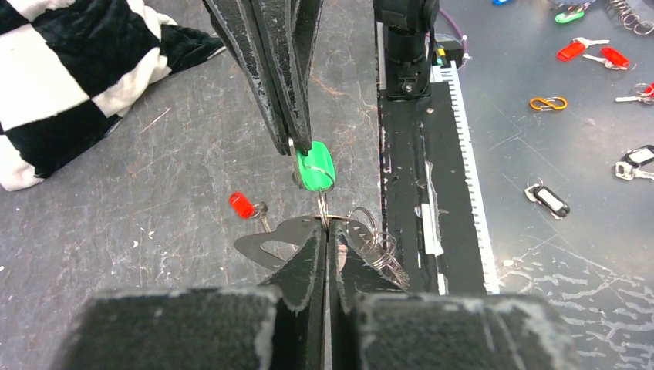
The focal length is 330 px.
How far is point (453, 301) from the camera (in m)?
0.033
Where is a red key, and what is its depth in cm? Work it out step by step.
Location: (614, 57)
Opposite edges: (602, 48), (627, 67)
Size in the image = √((627 − 602)² + (67 − 48)²) = 31 px
True size ≈ 4.8 cm
Depth = focal length × true size ÷ size in the image = 330 × 4.8 ÷ 31 = 51.1 cm
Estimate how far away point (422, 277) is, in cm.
40.2
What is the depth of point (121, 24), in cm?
52.9
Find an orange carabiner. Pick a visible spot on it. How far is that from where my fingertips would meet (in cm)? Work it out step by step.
Where the fingertips would meet: at (327, 227), depth ≈ 14.9 cm
Orange carabiner: at (548, 104), depth ≈ 49.4 cm
Forward = object depth − fingertip depth = 49.4 − 14.9 = 34.5 cm
Right of the fingertips ≈ 32.6 cm
Down from the fingertips ≈ -14.1 cm
Straight-line distance = √(forward² + right² + down²) = √(34.5² + 32.6² + (-14.1)²) = 49.5 cm
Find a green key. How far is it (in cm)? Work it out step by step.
Location: (316, 165)
Opposite edges: (313, 142), (319, 189)
Size in the image = √((319 − 313)² + (189 − 142)²) = 47 px
True size ≈ 2.0 cm
Depth = focal length × true size ÷ size in the image = 330 × 2.0 ÷ 47 = 14.0 cm
